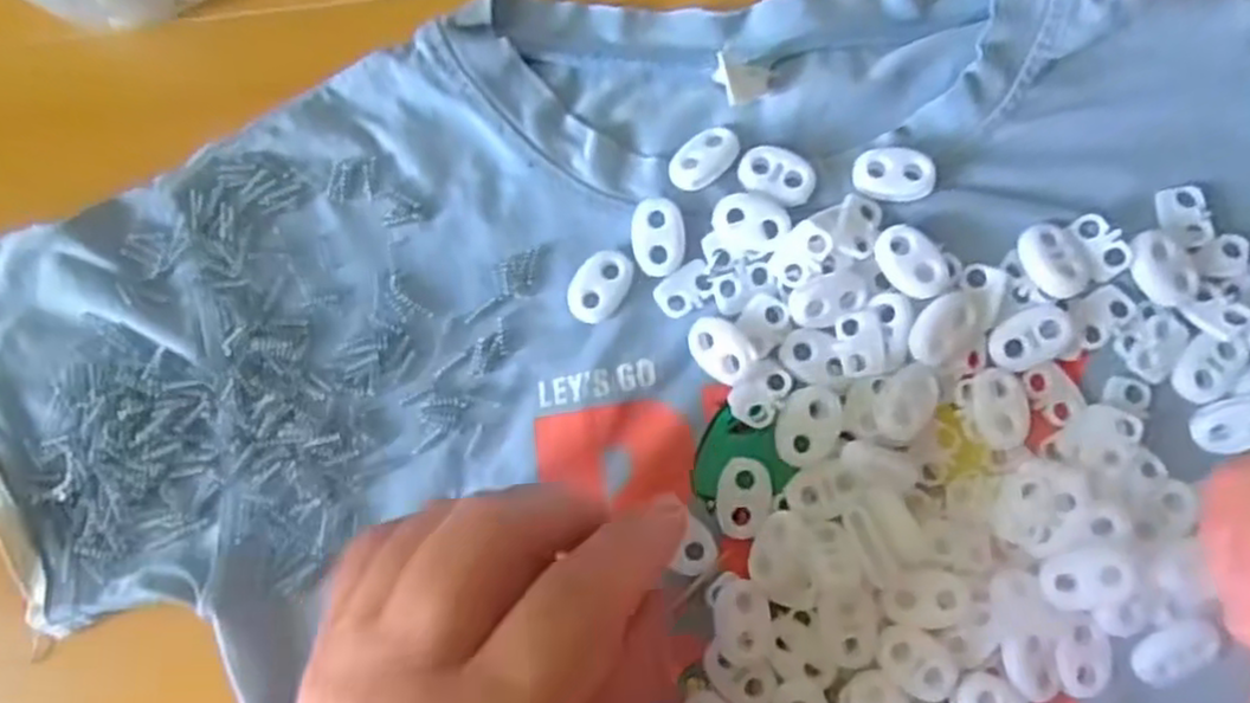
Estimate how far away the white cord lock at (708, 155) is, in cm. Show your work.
Edge pixels: (673, 184), (735, 133)
Actual span: about 2.3 cm
Span in pixels = sqrt((735 - 673)^2 + (184 - 133)^2) = 80 px
Focal length: about 850 px
Depth = focal length * actual span / span in pixels = 850 * 2.3 / 80 = 24.4 cm
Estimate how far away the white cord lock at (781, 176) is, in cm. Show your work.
Edge pixels: (741, 158), (814, 189)
Actual span: about 2.3 cm
Span in pixels = sqrt((814 - 741)^2 + (189 - 158)^2) = 79 px
Depth = focal length * actual span / span in pixels = 850 * 2.3 / 79 = 24.7 cm
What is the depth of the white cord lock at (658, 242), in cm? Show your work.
Edge pixels: (658, 197), (658, 277)
Actual span: about 2.3 cm
Span in pixels = 277 - 197 = 80 px
Depth = focal length * actual span / span in pixels = 850 * 2.3 / 80 = 24.4 cm
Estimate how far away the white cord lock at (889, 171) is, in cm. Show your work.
Edge pixels: (852, 174), (936, 174)
Actual span: about 2.4 cm
Span in pixels = 936 - 852 = 84 px
Depth = focal length * actual span / span in pixels = 850 * 2.4 / 84 = 24.3 cm
